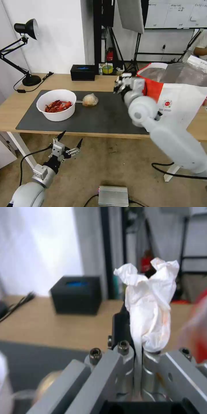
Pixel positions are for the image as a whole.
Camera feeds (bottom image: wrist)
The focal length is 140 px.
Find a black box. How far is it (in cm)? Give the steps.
Pixel: (76, 294)
Opposite edges: (51, 295), (101, 295)
Size in pixels = 101 − 51 = 50 px
Real size ≈ 22.3 cm
Depth = focal length × real size / size in pixels = 140 × 22.3 / 50 = 62.4 cm
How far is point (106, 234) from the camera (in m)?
0.72
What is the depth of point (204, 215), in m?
2.56
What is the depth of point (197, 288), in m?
2.47
